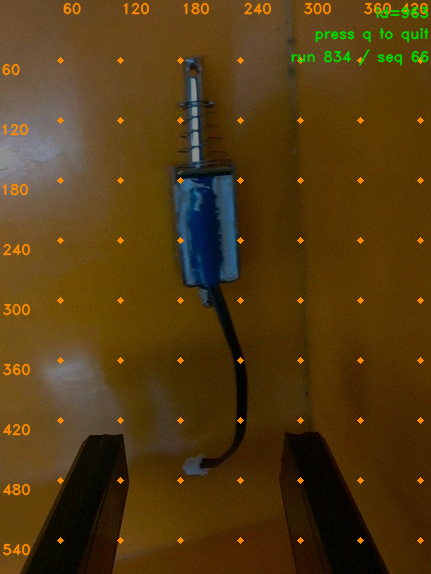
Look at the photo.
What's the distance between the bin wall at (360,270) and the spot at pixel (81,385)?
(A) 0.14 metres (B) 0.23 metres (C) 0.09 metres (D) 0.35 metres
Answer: C
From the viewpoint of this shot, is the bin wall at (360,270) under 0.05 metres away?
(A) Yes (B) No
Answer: B
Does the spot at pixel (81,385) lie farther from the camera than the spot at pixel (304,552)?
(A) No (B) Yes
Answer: B
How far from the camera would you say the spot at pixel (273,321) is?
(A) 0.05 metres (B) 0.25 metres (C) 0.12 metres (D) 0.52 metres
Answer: C
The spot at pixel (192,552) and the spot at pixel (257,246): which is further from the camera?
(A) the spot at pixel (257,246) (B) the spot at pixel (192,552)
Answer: B
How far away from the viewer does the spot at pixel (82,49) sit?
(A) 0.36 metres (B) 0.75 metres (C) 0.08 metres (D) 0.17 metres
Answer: C
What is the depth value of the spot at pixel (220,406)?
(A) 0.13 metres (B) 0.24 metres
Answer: A
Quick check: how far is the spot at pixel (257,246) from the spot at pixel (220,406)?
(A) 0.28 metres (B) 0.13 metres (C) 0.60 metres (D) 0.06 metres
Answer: D
